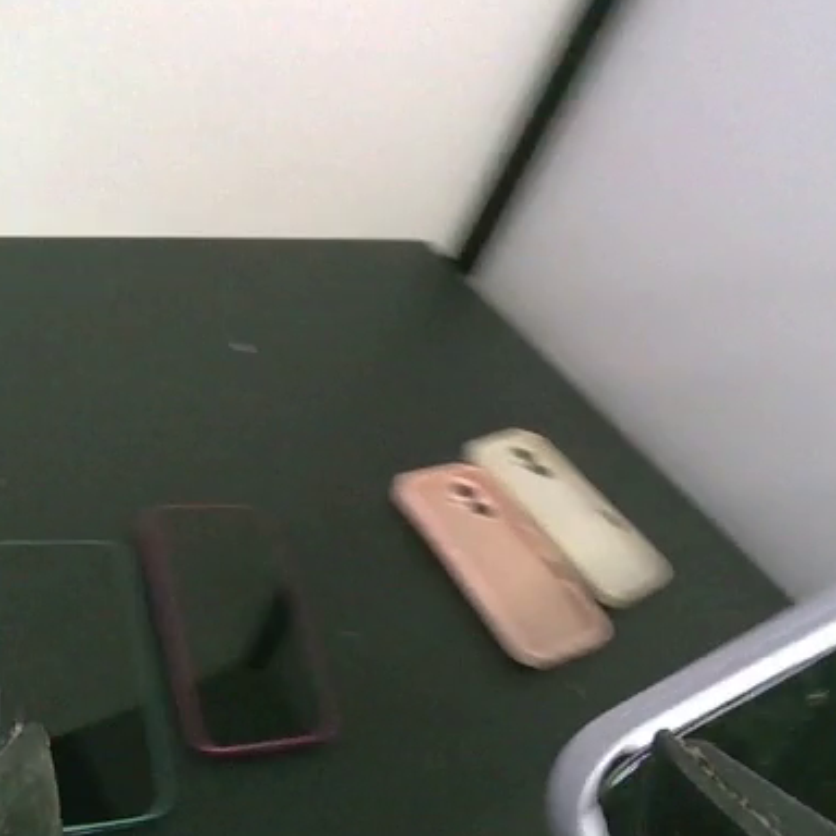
### Would a sideways shift to the camera's left take the gripper away from or toward the black phone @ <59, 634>?
[a] toward
[b] away from
[a] toward

### Suppose the picture is shown in a mirror. Does the black phone then appear on the left?
[a] no
[b] yes
[a] no

### Suppose someone pokes the pink phone case @ <155, 547> so it slides left in the picture; does it go away from the centre or toward the centre of the frame?
[a] toward the centre
[b] away from the centre
[b] away from the centre

